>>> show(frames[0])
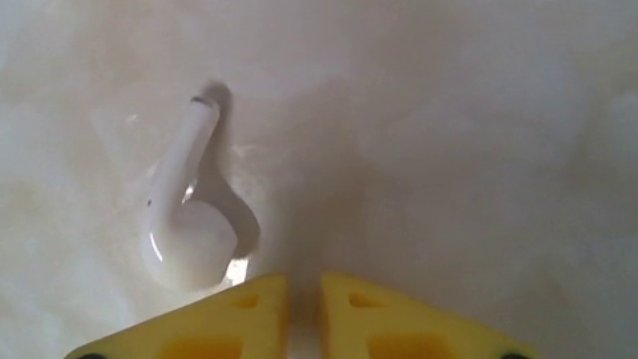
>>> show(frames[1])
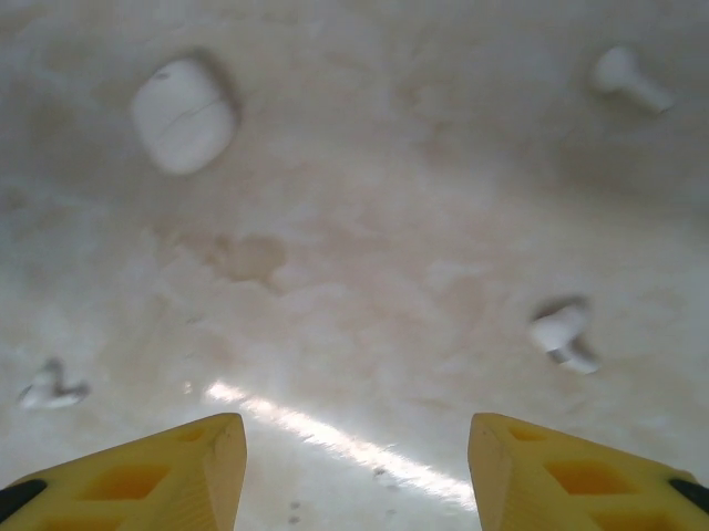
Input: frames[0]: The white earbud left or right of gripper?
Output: left
